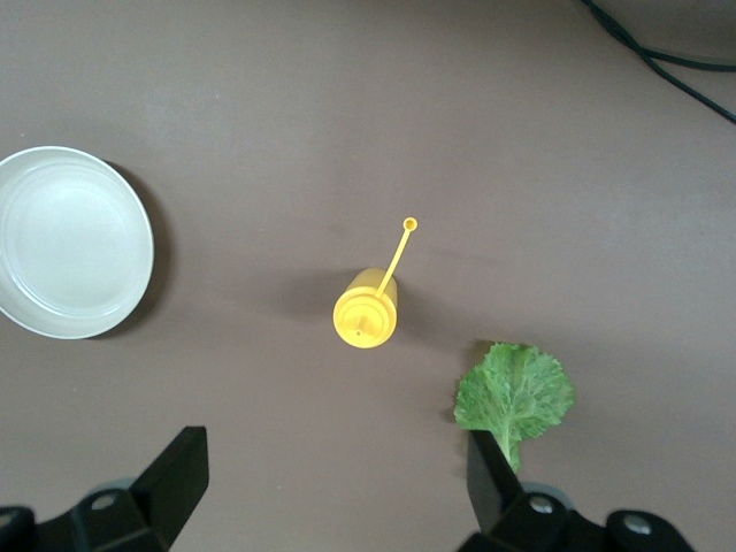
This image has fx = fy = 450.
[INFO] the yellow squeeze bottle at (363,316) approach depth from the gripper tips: 15.6 cm.
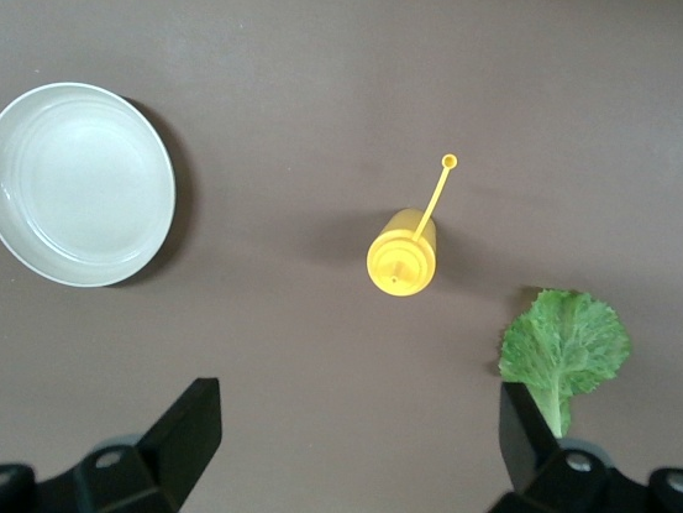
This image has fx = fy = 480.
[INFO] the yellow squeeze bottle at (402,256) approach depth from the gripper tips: 15.5 cm.
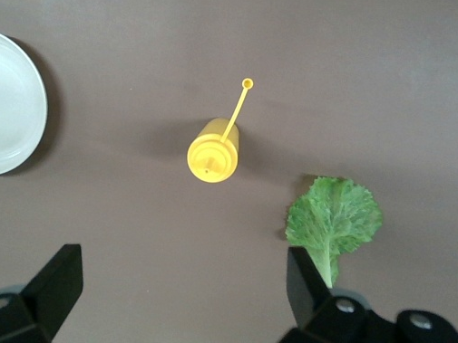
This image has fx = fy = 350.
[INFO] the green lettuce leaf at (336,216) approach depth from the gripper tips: 27.8 cm.
